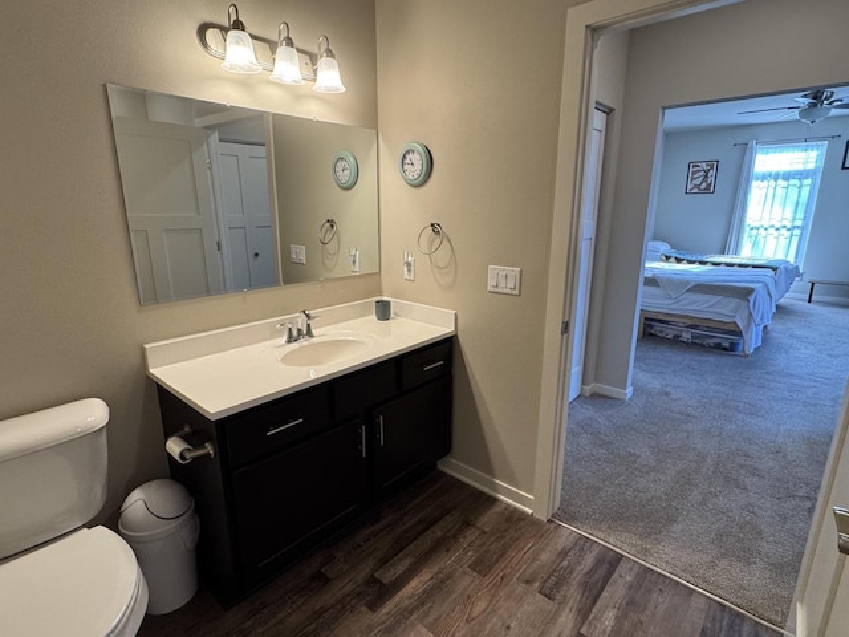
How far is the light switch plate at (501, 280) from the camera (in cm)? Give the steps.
Opposite edges: (487, 280), (520, 280)
Real size ≈ 14.8 cm
Size in the image = 520 - 487 = 33 px
Focal length ≈ 450 px
Depth = focal length * real size / size in the image = 450 * 14.8 / 33 = 201.8 cm
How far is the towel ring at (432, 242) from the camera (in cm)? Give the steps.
Opposite edges: (440, 223), (420, 252)
Real size ≈ 17.2 cm
Size in the image = sqrt((440 - 420)^2 + (252 - 223)^2) = 35 px
Depth = focal length * real size / size in the image = 450 * 17.2 / 35 = 221.1 cm
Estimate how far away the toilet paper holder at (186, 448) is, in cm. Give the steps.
Opposite edges: (176, 462), (209, 441)
Real size ≈ 12.6 cm
Size in the image = sqrt((209 - 176)^2 + (462 - 441)^2) = 39 px
Depth = focal length * real size / size in the image = 450 * 12.6 / 39 = 145.4 cm
